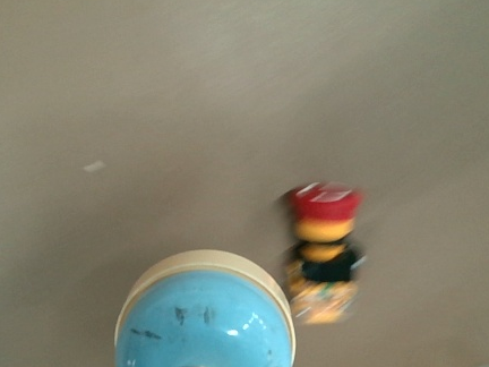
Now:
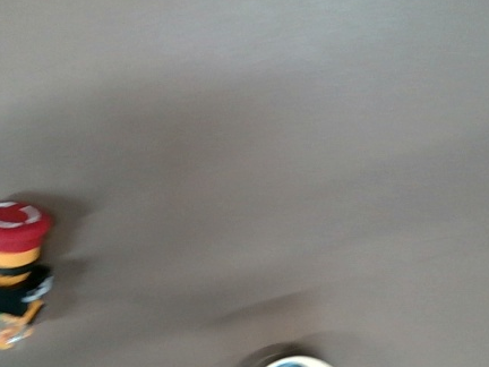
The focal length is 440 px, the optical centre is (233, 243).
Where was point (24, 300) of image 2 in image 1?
[352, 267]
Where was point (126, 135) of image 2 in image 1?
[399, 96]
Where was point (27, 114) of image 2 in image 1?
[315, 102]
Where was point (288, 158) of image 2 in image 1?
out of view
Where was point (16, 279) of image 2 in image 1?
[339, 250]
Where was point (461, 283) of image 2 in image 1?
out of view
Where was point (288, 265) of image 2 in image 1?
out of view
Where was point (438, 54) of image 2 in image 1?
out of view
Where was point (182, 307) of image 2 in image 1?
[458, 244]
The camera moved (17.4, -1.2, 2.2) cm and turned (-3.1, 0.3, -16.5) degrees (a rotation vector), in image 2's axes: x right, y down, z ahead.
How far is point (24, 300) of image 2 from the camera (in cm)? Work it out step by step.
Same point in image 1: (352, 267)
Lens distortion: small
Without the rotation = (352, 267) rotated by (3.1, -0.3, 16.5) degrees = (341, 276)
Parallax in x = 341 - 24 = 317 px
Pixels from centre = 341 - 233 = 108 px
Depth = (focal length * move right - pixels from centre * move ahead) / parallax = (440 * 17.4 - 108 * 2.2) / 317 = (7656 - 237.6) / 317 = 7418.4 / 317 = 23.4 cm
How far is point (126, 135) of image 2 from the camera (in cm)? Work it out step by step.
Same point in image 1: (399, 96)
Lens distortion: small
Without the rotation = (399, 96) rotated by (3.1, -0.3, 16.5) degrees = (438, 124)
Parallax in x = 438 - 126 = 312 px
Pixels from centre = 438 - 233 = 205 px
Depth = (focal length * move right - pixels from centre * move ahead) / parallax = (440 * 17.4 - 205 * 2.2) / 312 = (7656 - 451) / 312 = 7205 / 312 = 23.1 cm
